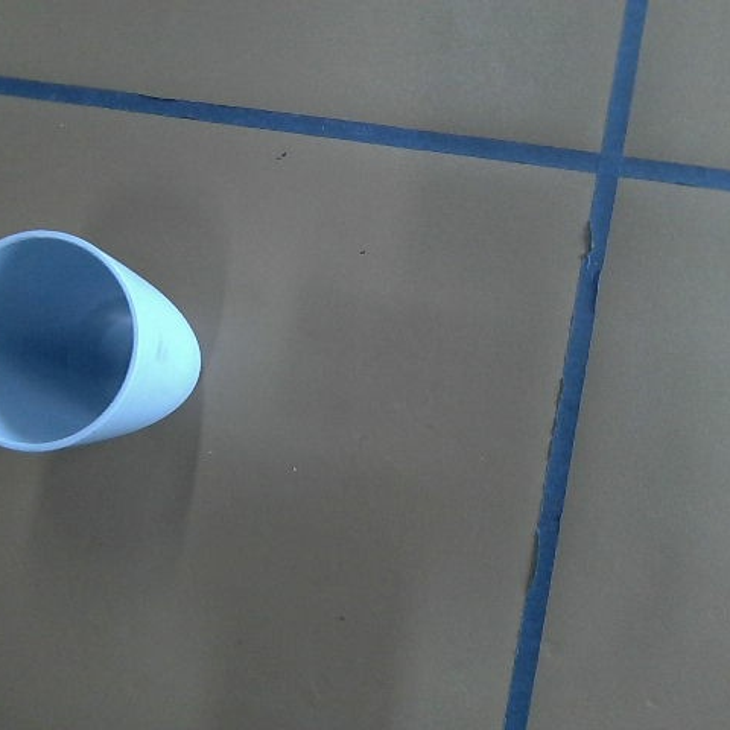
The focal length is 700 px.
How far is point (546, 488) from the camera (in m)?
0.33
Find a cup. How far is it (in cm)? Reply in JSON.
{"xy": [55, 344], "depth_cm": 32.9}
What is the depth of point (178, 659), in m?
0.34
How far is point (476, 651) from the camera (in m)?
0.33
